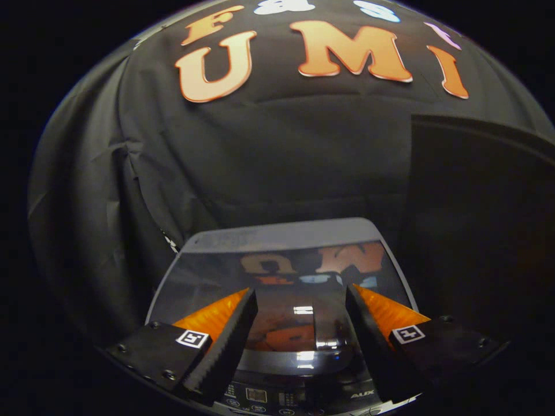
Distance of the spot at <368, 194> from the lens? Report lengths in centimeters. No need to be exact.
~59 centimeters.
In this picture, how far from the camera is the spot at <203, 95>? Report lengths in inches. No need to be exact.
~20 inches.
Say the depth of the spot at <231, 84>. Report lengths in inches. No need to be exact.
~19 inches.
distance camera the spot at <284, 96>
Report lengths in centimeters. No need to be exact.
~48 centimeters.
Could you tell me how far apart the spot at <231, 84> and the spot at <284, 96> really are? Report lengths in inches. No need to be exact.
~7 inches.
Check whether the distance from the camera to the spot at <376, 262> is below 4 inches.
No.
